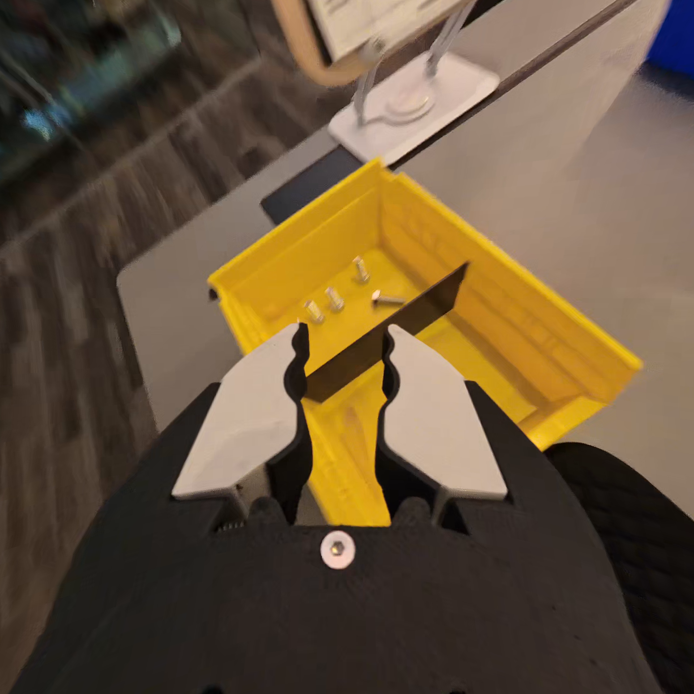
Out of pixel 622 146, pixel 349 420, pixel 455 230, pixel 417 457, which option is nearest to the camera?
pixel 417 457

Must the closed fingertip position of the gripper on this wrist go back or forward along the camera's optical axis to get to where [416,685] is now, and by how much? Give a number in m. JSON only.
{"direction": "back", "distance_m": 0.107}

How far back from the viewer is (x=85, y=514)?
1191 mm

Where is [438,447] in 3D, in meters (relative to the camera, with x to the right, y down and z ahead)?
(0.023, 0.025, 0.072)

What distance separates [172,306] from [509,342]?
449 millimetres

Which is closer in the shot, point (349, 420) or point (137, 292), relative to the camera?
point (349, 420)

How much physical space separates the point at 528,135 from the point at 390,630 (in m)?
0.526

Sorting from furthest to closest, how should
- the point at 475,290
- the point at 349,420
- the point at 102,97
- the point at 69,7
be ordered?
1. the point at 69,7
2. the point at 102,97
3. the point at 349,420
4. the point at 475,290

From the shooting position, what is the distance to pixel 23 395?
1.539m

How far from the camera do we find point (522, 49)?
0.445 m

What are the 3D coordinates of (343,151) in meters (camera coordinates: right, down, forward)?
(-0.006, -0.312, 0.465)

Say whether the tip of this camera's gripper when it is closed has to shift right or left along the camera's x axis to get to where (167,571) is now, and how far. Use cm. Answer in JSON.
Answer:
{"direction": "left", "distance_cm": 2.9}

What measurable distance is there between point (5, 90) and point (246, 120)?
9.325ft

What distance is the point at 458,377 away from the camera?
9.5 cm

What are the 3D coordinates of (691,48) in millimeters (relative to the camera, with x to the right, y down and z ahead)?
(399, -346, 337)

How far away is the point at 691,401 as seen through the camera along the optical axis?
24.6 centimetres

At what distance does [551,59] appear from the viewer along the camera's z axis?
0.426 metres

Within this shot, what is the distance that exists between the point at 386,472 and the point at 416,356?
0.044 m

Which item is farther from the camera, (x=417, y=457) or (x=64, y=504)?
(x=64, y=504)

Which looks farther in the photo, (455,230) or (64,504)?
(64,504)

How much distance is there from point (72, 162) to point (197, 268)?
9.978ft

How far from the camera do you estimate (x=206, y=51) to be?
94.32 inches

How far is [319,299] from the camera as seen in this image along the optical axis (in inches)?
14.71

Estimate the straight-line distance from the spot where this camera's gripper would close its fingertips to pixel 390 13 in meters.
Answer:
0.358

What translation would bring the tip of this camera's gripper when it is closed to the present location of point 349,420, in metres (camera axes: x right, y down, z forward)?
(0.003, 0.087, 0.166)

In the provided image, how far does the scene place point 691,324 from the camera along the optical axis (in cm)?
26.5

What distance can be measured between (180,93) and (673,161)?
10.134 ft
